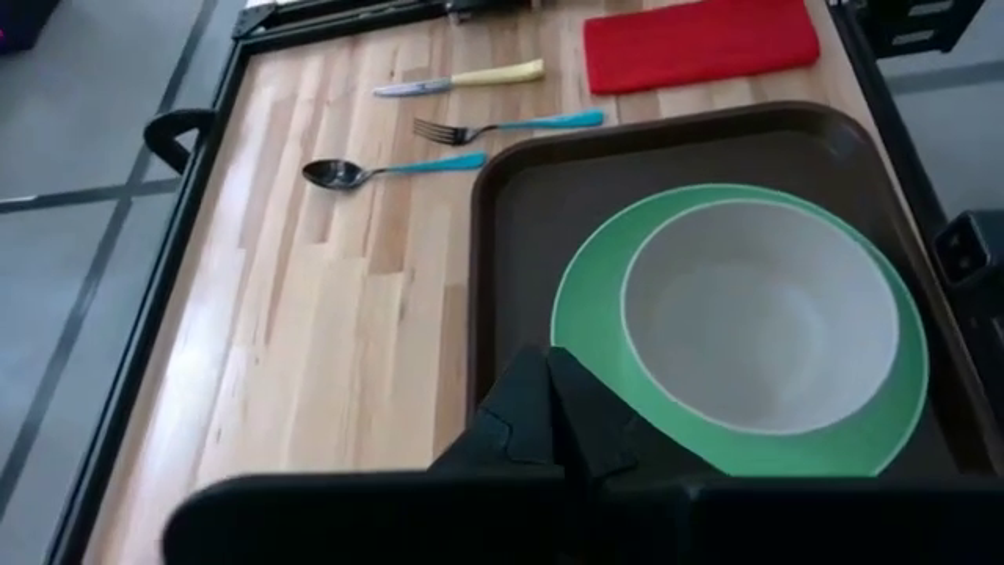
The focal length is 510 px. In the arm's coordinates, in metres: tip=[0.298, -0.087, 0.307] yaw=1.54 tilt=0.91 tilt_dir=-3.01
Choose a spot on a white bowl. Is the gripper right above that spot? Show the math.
White bowl: at (761, 316)
Going straight down, the gripper lands at: (605, 528)
Gap right in the image ≈ 0.139 m
Gap up in the image ≈ 0.149 m
Image right, in the arm's axes = (cos(yaw), sin(yaw)) = (cos(1.54), sin(1.54)) = (0.031, 1.000)
Image up, in the arm's axes = (-sin(yaw), cos(yaw)) = (-1.000, 0.031)
Move = gap right × image right + gap up × image up = 0.139 × (0.031, 1.000) + 0.149 × (-1.000, 0.031) = (-0.145, 0.144) m
Target = tip + move = (0.298, -0.087) + (-0.145, 0.144) = (0.153, 0.057) m
Length of the move = √((-0.145)² + 0.144²) = 0.204 m
Lined up (within 0.02 m)? 0.204 ≥ 0.02, so no
